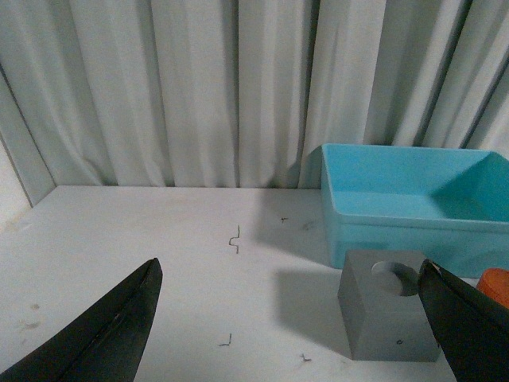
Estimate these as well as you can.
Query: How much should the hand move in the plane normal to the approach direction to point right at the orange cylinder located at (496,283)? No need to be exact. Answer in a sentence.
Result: Shift 24 cm right and 17 cm down.
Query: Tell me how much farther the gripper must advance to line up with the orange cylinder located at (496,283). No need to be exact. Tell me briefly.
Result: The orange cylinder located at (496,283): 16 cm.
